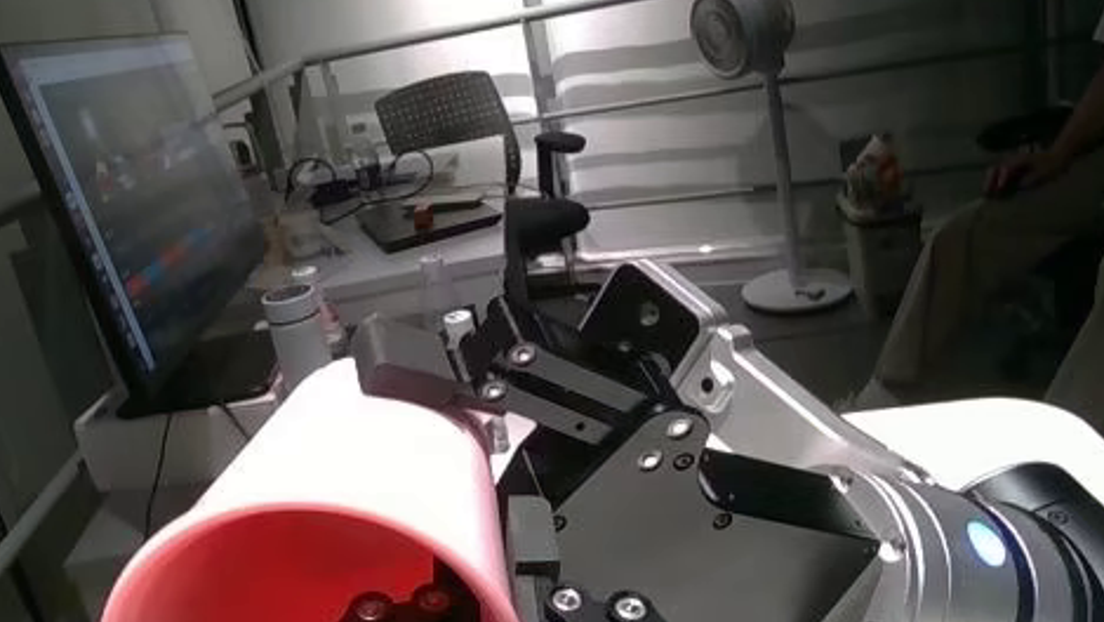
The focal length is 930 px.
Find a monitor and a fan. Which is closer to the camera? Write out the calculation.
Monitor: at (118, 130), depth ≈ 104.7 cm
Fan: at (742, 17), depth ≈ 247.4 cm
Comparison: 104.7 < 247.4
Closer to the camera: monitor
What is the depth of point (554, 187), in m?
3.091
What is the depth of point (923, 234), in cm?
262.9
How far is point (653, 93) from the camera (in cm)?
304.8
